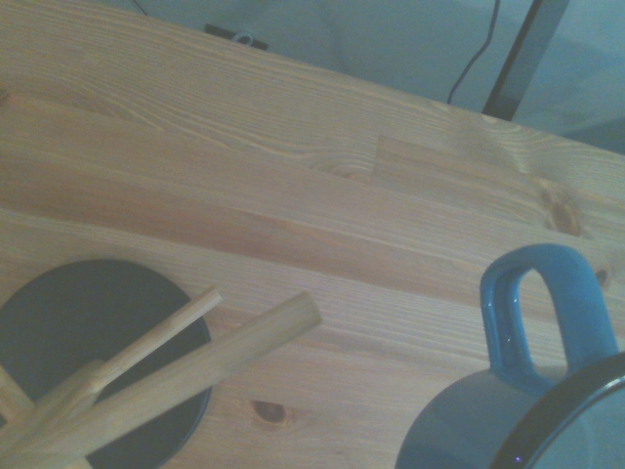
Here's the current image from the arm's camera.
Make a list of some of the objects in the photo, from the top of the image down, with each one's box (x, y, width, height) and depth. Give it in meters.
dark round coaster: [0, 260, 210, 209], 0.413 m
wooden stick: [88, 287, 135, 107], 0.310 m
wooden stick: [0, 293, 320, 176], 0.146 m
wooden stick: [0, 365, 34, 57], 0.209 m

